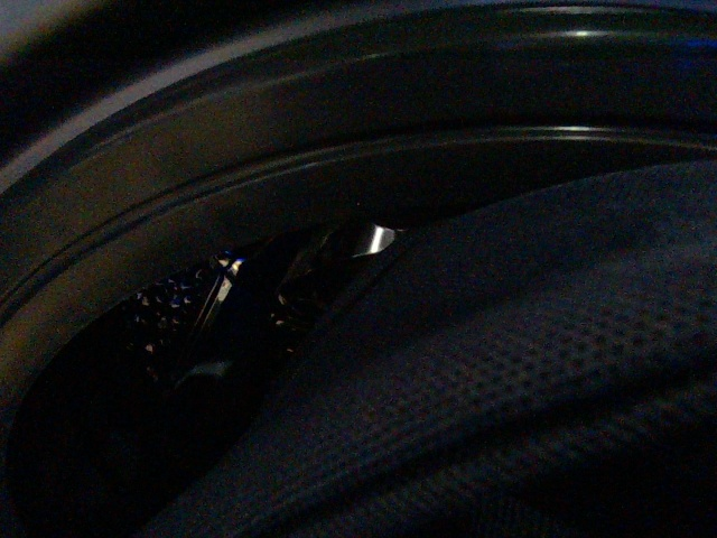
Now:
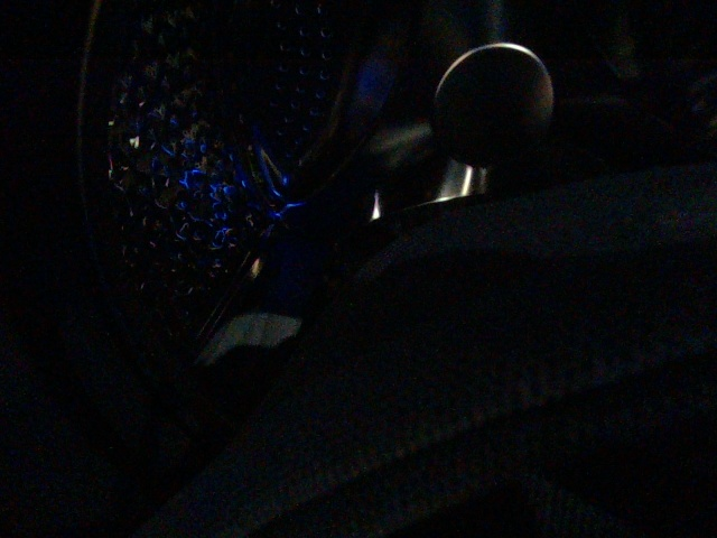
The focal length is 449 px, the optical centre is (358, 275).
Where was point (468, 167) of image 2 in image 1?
[379, 228]
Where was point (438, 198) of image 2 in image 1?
[356, 252]
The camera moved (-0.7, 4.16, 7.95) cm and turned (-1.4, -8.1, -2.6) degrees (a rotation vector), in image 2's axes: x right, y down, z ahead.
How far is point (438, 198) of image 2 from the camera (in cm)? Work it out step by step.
Same point in image 1: (356, 252)
Lens distortion: small
Corrected for the turn = (356, 252) rotated by (1.4, 8.1, 2.6) degrees = (421, 242)
Parallax in y = 242 - 198 = 44 px
Pixels from centre = 242 - 275 = -33 px
Depth = (focal length × move down - pixels from centre × move ahead) / parallax = (449 × 4.16 - (-33) × 7.95) / 44 = (1867.84 - (-262.35)) / 44 = 2130.19 / 44 = 48.4 cm
